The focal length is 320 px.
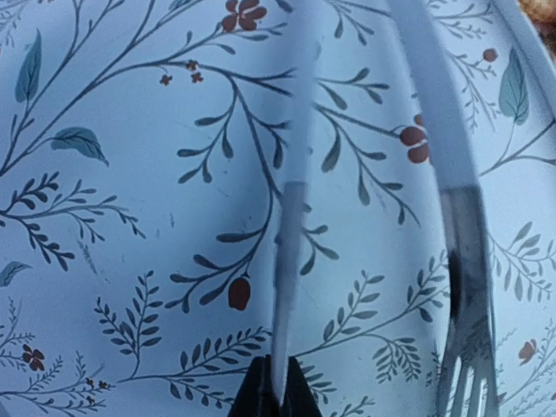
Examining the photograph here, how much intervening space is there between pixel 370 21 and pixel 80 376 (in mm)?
176

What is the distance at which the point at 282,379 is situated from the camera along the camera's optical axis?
0.327 feet

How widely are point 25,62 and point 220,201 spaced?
4.17 inches

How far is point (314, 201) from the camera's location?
0.323 ft

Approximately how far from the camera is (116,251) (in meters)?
0.10

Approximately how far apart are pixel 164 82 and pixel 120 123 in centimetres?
2.0

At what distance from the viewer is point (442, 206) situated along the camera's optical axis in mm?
99

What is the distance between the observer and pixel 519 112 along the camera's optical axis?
97 millimetres

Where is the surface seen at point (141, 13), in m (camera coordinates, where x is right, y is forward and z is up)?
(-0.050, 0.095, 0.072)

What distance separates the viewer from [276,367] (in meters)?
0.10

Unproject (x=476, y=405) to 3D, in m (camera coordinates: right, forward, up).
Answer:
(0.087, 0.102, -0.086)

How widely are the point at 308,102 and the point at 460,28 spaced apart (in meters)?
0.07

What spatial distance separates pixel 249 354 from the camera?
0.10m

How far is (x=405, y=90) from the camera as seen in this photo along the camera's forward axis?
0.10 meters

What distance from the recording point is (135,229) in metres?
0.10

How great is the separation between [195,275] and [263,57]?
0.07 metres

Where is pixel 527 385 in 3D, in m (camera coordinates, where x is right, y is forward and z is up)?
(0.117, 0.102, -0.083)
